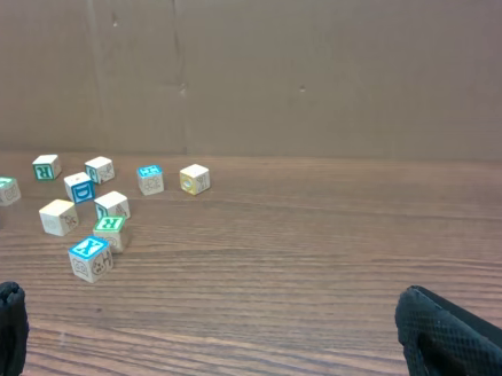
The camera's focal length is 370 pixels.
Tell me: left or right, which way does the picture-face cube at pixel x=59, y=216 have to move in this photo to be in line with the gripper?

right

Tell me the move, in the camera's own directions (left/right, up/down, forward/back), that brings the cream picture cube at pixel x=194, y=174 to where the picture-face cube at pixel x=59, y=216 is. In millimeters, please. Roughly is fine.

153 left / 47 down / 81 back

